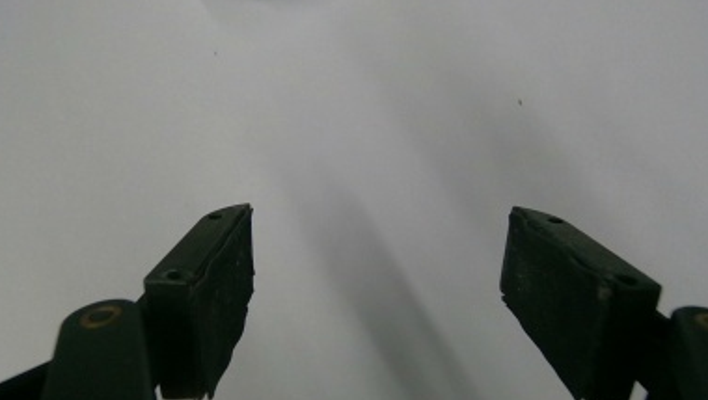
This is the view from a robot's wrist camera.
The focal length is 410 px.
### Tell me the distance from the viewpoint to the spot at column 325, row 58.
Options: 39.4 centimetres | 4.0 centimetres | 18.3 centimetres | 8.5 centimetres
18.3 centimetres

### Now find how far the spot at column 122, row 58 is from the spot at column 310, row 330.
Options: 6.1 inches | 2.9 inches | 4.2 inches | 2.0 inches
6.1 inches

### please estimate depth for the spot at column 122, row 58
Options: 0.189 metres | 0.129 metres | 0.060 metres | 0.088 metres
0.189 metres

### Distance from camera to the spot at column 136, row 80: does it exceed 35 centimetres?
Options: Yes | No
No

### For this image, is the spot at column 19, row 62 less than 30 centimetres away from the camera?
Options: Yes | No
Yes

